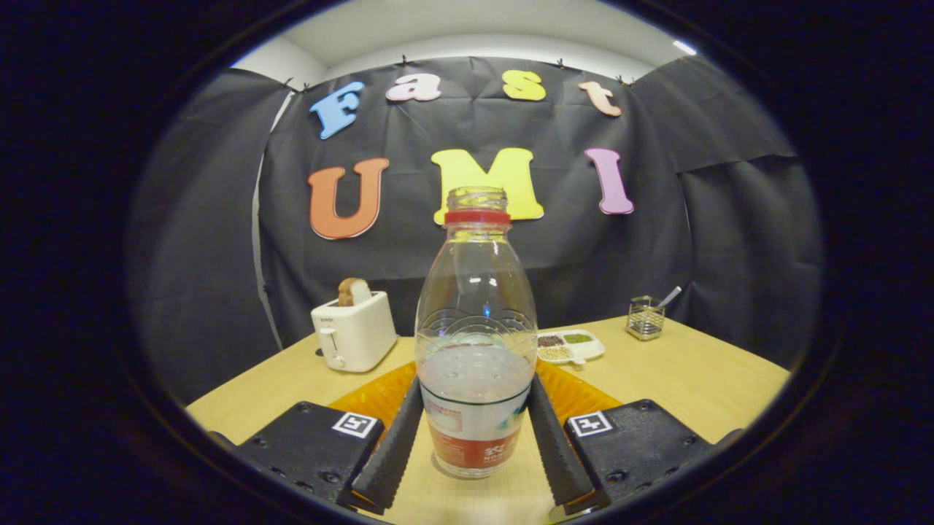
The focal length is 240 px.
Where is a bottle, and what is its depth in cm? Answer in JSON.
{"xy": [475, 316], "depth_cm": 9.5}
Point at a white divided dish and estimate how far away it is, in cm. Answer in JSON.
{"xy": [585, 351], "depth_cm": 45.0}
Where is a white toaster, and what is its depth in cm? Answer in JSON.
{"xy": [354, 329], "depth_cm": 42.1}
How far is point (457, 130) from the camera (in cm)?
70.2
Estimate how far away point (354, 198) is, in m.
0.696
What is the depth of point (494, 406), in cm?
9.2
